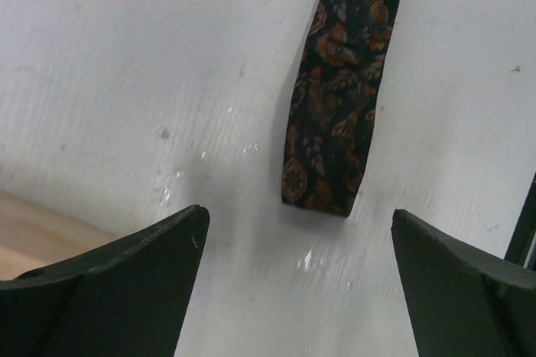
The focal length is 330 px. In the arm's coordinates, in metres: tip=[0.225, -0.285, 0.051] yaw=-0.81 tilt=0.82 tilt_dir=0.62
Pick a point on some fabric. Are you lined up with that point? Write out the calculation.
Fabric: pixel (332, 112)
Spot straight below the gripper: (293, 206)
Gap right in the image ≈ 0.020 m
Gap up in the image ≈ 0.049 m
Image right, in the arm's axes = (cos(yaw), sin(yaw)) = (cos(-0.81), sin(-0.81)) = (0.689, -0.724)
Image up, in the arm's axes = (-sin(yaw), cos(yaw)) = (0.724, 0.689)
Move = gap right * image right + gap up * image up = 0.020 * (0.689, -0.724) + 0.049 * (0.724, 0.689) = (0.049, 0.019) m
New position = tip + move = (0.225, -0.285) + (0.049, 0.019) = (0.274, -0.266) m
Length of the move = sqrt(0.049^2 + 0.019^2) = 0.053 m
Lined up (within 0.02 m)? 0.053 >= 0.02, so no
